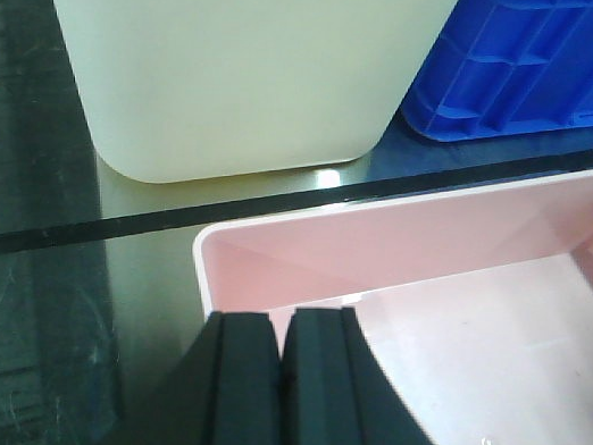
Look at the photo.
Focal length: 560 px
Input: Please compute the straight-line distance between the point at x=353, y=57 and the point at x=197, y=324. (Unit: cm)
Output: 19.1 cm
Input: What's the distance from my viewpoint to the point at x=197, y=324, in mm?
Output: 355 mm
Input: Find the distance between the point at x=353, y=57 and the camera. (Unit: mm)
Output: 331 mm
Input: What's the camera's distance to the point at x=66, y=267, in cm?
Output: 36.0 cm
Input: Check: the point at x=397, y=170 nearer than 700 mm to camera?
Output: Yes
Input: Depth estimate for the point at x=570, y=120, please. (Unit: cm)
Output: 49.5 cm
